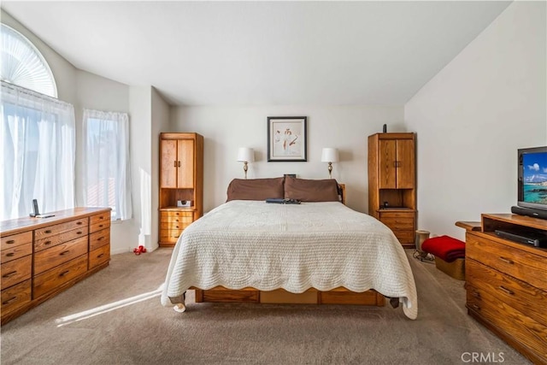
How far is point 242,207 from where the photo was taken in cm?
268

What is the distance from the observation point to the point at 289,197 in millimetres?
3432

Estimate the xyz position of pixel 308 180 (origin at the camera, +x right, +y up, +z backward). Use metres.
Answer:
(0.58, 0.03, -3.56)

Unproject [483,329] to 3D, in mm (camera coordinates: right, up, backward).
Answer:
(1464, -1026, -1530)

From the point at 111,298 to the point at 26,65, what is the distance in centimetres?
254

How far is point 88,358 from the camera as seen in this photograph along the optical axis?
51.4 inches

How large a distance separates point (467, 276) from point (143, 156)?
3.96 metres

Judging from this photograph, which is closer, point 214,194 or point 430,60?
point 430,60

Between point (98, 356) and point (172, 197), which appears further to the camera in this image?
point (172, 197)

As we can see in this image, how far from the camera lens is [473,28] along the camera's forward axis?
212cm

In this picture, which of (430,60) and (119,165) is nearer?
(430,60)

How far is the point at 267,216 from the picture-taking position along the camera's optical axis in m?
2.07

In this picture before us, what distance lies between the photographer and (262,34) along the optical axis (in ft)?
7.11

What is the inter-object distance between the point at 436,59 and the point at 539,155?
170cm

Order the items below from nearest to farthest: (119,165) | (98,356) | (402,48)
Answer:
1. (98,356)
2. (402,48)
3. (119,165)

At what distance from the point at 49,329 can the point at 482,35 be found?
176 inches

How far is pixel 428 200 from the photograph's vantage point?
320 centimetres

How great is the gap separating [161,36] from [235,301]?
8.57 ft

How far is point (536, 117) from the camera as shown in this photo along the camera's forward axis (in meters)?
1.72

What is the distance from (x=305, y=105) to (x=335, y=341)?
346 centimetres

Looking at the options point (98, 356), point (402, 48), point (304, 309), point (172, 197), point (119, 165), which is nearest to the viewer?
point (98, 356)

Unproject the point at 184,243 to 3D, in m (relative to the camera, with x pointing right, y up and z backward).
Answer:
(-0.67, -0.45, -1.63)

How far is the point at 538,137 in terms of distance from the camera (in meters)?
1.71
